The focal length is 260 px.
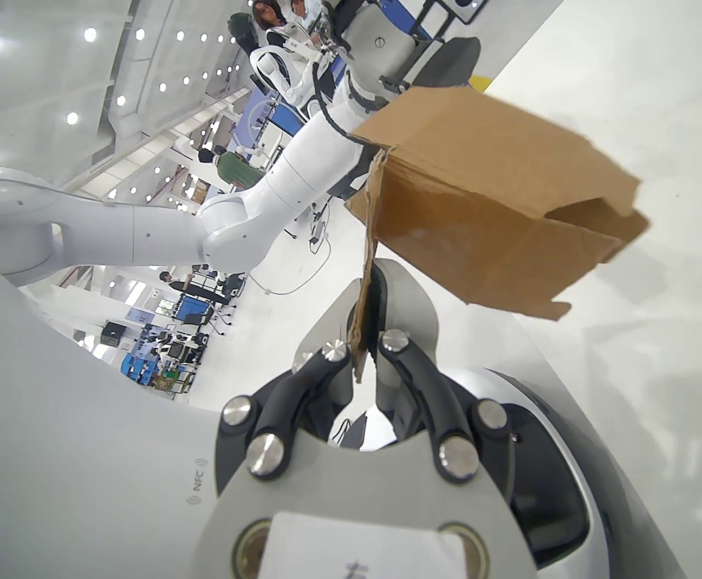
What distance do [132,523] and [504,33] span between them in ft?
9.006

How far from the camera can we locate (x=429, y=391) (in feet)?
0.235

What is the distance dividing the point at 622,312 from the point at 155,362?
5.427 metres

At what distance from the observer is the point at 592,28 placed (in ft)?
1.271

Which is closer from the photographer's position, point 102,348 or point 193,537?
point 193,537

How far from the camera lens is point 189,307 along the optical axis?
4.283 meters

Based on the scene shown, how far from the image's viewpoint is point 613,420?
21.3 cm

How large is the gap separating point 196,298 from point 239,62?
17.959 feet

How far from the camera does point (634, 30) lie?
327 millimetres

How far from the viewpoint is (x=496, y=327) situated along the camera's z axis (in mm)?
332

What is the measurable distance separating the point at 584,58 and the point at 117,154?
681.5 cm

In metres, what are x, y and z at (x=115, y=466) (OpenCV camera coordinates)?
(-0.197, 0.152, 0.192)

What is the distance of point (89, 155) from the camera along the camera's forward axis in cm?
428.6

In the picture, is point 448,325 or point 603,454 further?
point 448,325

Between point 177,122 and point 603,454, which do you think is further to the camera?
point 177,122

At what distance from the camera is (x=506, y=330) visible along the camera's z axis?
319 mm

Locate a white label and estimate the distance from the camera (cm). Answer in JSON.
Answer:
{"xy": [355, 548], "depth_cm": 4.4}

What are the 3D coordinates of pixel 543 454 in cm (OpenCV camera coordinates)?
(15.3, 14.7, 21.4)
